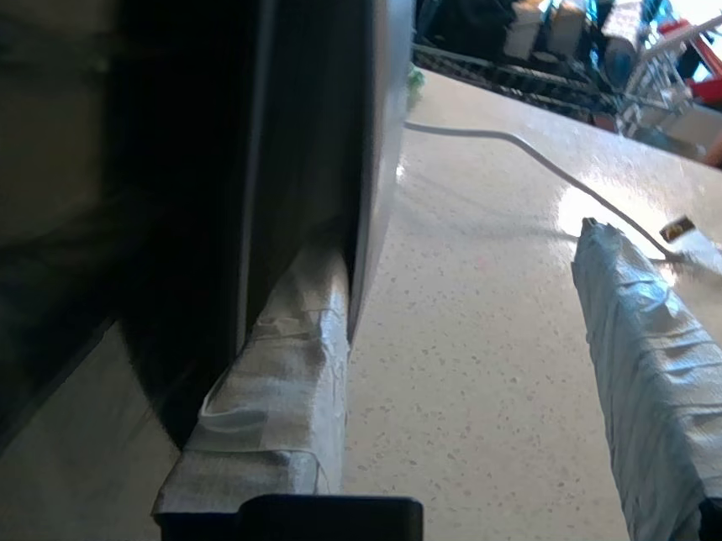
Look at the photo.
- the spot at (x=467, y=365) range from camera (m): 0.331
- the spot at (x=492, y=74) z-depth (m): 1.117
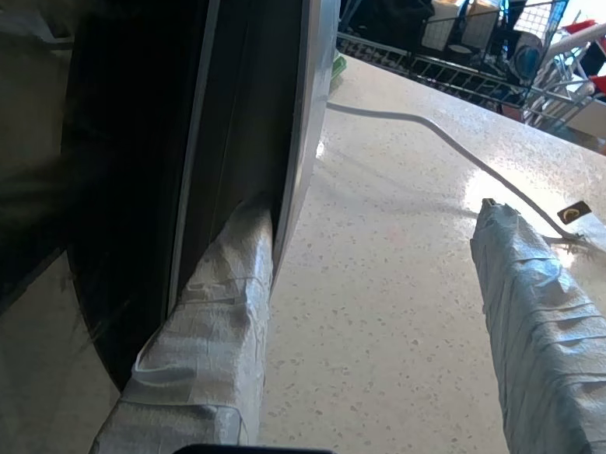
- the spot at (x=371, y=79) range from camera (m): 0.660
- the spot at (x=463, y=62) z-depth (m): 1.133
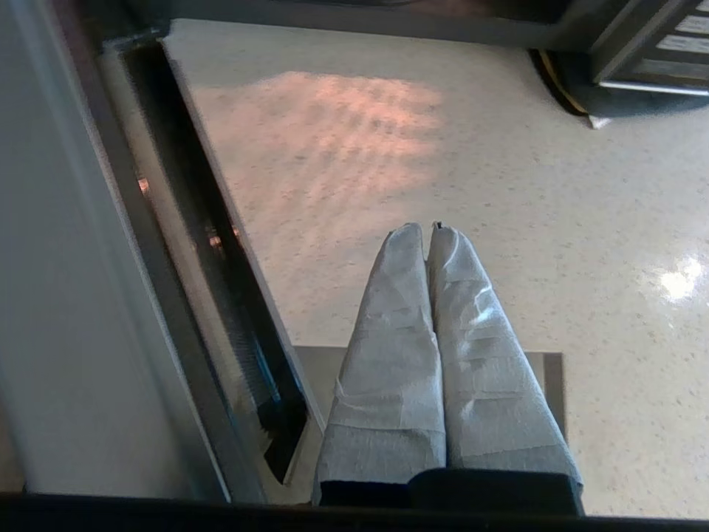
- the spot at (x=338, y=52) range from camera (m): 0.397
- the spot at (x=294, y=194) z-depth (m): 0.378
